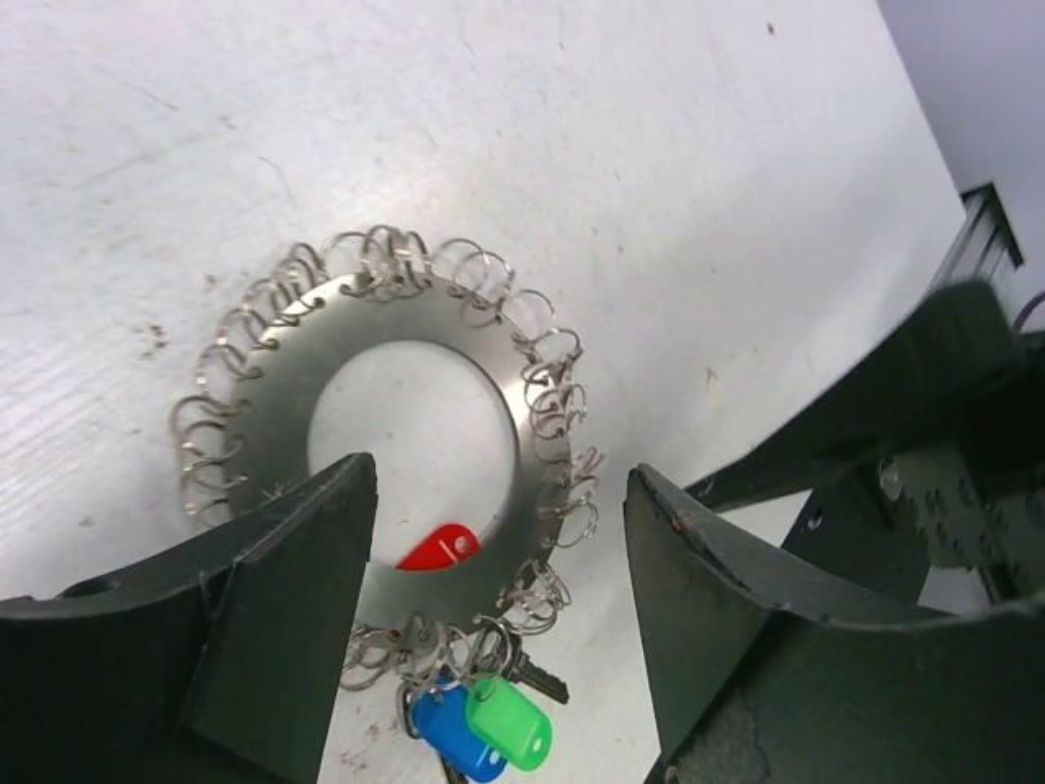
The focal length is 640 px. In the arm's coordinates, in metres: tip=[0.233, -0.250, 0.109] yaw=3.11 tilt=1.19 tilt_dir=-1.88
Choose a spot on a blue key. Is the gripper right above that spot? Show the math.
Blue key: at (436, 714)
Where the gripper would land: (352, 494)
Gap right in the picture ≈ 0.035 m
Gap up in the picture ≈ -0.077 m
Picture right, in the arm's axes = (cos(yaw), sin(yaw)) = (cos(3.11), sin(3.11)) = (-1.000, 0.032)
Picture up, in the arm's axes = (-sin(yaw), cos(yaw)) = (-0.032, -1.000)
Move = gap right × picture right + gap up × picture up = 0.035 × (-1.000, 0.032) + (-0.077) × (-0.032, -1.000) = (-0.033, 0.078) m
New position = tip + move = (0.233, -0.250) + (-0.033, 0.078) = (0.200, -0.172) m
Length of the move = √((-0.033)² + 0.078²) = 0.085 m
Lined up (within 0.02 m)? 0.085 ≥ 0.02, so no
